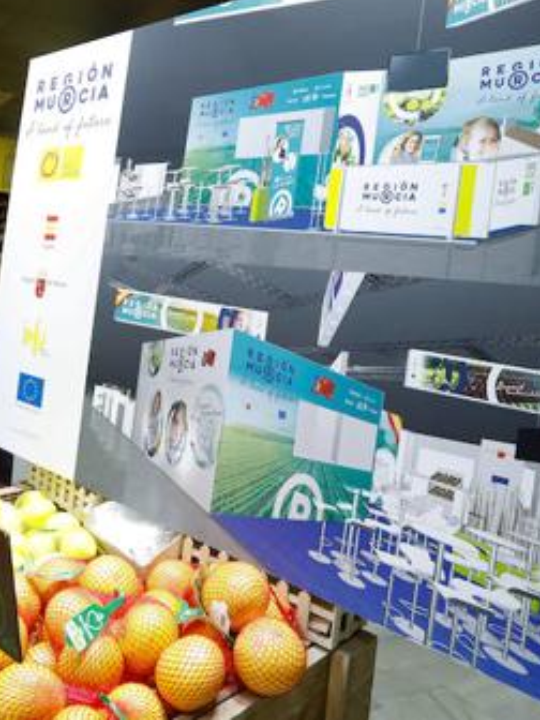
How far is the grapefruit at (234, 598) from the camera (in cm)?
125.4
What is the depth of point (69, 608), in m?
1.244
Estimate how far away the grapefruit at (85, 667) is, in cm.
113.0
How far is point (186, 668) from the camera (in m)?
1.118
